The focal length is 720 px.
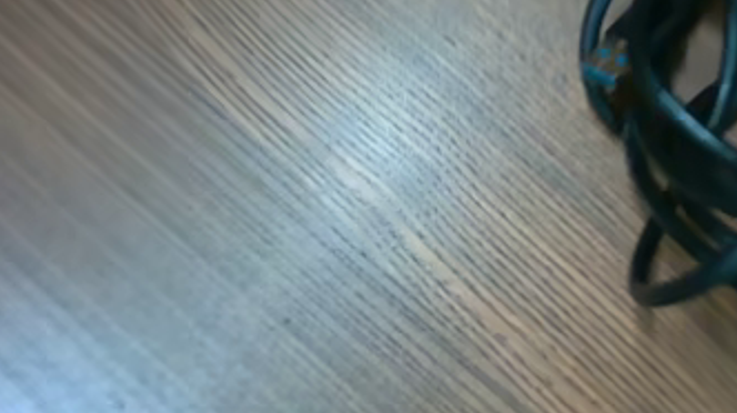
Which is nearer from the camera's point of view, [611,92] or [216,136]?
[611,92]

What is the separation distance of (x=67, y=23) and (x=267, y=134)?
0.077 metres

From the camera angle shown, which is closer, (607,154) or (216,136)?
(607,154)

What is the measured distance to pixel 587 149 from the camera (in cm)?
21.3

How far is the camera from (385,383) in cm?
21.9

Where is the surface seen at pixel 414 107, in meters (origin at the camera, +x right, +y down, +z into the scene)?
(0.015, -0.031, 0.226)

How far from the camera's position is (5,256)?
24.9 cm

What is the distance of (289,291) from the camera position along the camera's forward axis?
0.228m

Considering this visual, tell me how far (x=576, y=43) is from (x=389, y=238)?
83 mm

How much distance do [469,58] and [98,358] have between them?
0.491 ft

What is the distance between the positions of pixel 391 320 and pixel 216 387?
5.9 centimetres

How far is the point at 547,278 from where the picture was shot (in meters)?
0.212

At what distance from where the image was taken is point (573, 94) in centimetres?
21.6

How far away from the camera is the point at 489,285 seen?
215 mm

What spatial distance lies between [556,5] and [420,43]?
0.143ft

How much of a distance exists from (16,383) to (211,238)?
0.257ft

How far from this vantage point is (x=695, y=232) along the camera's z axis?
0.614 feet

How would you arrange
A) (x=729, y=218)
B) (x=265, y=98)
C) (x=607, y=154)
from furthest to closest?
(x=265, y=98) > (x=607, y=154) > (x=729, y=218)

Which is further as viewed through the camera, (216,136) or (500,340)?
(216,136)

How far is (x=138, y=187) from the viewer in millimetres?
242

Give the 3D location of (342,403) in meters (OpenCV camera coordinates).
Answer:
(-0.007, 0.060, 0.221)

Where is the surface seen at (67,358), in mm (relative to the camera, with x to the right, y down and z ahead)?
(-94, 48, 241)

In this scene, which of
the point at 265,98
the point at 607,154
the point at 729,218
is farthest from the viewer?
the point at 265,98
